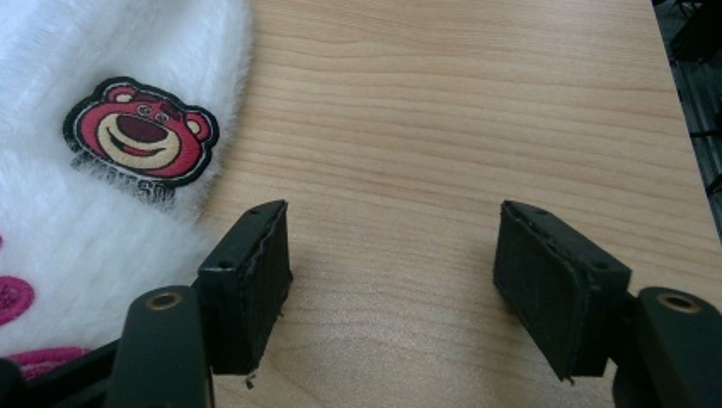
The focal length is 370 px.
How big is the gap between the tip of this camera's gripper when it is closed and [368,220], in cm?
0.7

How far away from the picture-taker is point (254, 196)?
119 millimetres

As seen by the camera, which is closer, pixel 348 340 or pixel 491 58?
pixel 348 340

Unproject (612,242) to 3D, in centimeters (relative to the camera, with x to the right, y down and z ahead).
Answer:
(7.4, 1.1, 10.8)

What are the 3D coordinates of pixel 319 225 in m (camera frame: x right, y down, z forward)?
(-0.013, 0.007, 0.113)

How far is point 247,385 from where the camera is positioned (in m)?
0.086

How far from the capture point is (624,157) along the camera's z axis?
0.407ft

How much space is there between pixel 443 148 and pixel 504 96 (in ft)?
0.119

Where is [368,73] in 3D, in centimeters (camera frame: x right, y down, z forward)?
(0.3, -5.2, 14.8)

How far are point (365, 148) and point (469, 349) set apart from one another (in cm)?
7.1

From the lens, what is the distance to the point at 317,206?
0.116 meters

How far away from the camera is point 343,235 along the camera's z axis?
11.1cm

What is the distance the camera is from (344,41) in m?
0.159

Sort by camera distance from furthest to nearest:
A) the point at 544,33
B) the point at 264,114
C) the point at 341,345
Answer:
the point at 544,33 > the point at 264,114 > the point at 341,345

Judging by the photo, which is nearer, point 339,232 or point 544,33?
point 339,232

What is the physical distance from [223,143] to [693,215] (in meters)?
0.152

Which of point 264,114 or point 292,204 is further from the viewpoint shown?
point 264,114

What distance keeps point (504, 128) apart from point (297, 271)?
0.087 meters

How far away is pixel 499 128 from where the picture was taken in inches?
5.18

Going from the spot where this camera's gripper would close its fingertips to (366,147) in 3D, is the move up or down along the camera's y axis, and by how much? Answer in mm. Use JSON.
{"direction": "up", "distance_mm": 26}

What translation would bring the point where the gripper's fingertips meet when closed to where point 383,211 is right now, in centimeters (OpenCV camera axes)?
(-0.2, -0.4, 0.3)

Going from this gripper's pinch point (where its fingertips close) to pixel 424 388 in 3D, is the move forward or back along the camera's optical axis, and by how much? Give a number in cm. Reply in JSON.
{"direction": "back", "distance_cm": 2.3}

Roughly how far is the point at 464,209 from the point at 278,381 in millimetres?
71

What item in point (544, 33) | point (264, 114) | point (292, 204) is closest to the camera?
point (292, 204)

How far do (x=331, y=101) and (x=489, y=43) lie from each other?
0.073 m

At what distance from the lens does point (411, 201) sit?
0.117 metres

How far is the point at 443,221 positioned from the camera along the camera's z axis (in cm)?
11.3
